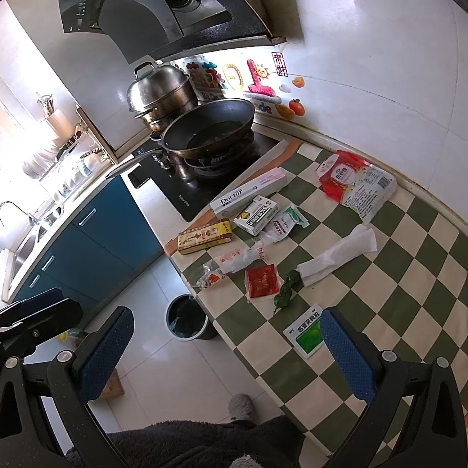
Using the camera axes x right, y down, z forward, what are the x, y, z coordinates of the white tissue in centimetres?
[22.1, 3.0, 41.0]
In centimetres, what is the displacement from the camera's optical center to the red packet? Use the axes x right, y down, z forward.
[7.2, 7.8, 45.8]
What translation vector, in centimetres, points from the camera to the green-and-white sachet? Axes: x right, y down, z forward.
[14.6, 16.2, 37.8]
